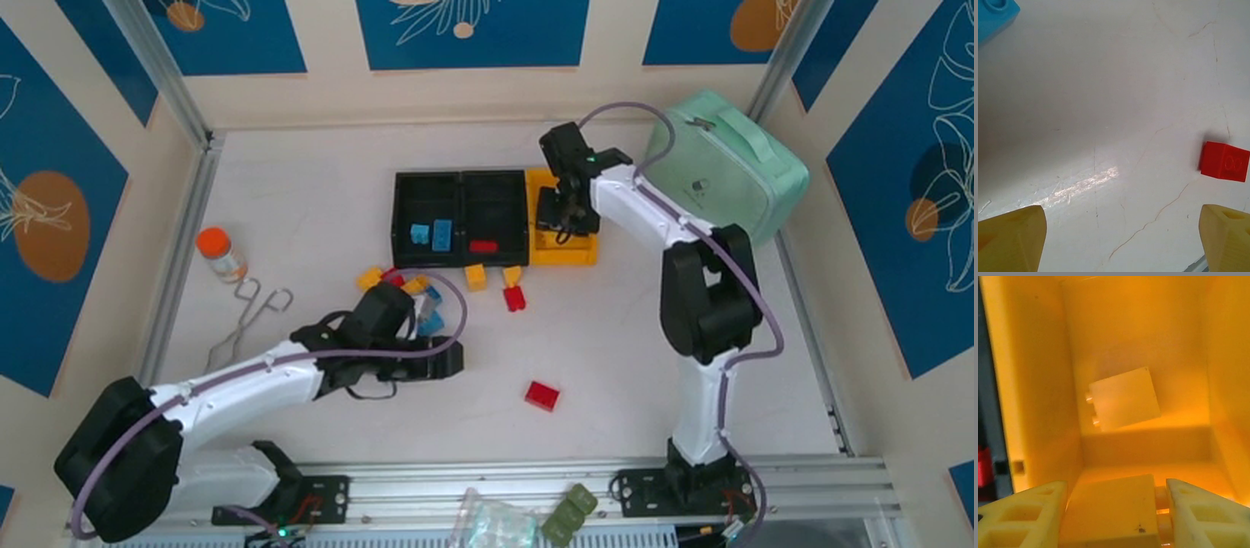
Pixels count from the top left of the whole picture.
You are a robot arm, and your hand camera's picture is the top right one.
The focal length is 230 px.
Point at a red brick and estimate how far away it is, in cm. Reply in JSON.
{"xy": [1225, 162], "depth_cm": 20.8}
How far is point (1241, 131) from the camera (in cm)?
25.9
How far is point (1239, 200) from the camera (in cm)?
27.0
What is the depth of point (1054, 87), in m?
0.137
